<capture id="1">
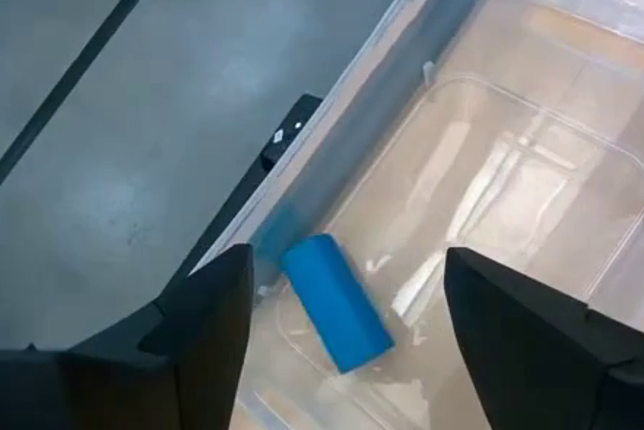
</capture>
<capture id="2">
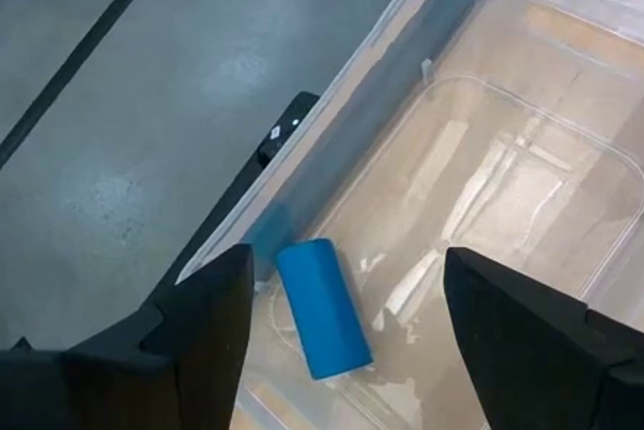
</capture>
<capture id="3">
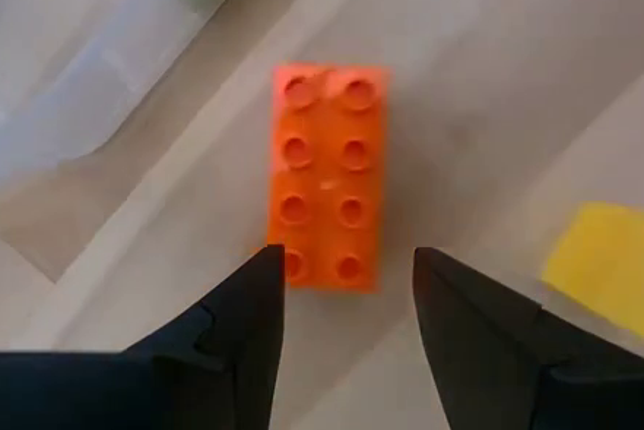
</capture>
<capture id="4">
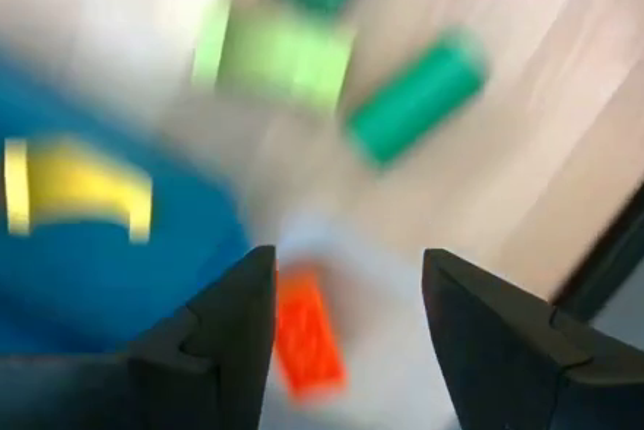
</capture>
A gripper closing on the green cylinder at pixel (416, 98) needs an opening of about 28 mm.
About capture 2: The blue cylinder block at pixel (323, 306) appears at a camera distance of 216 mm.
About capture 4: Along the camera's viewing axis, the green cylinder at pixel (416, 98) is 199 mm out.
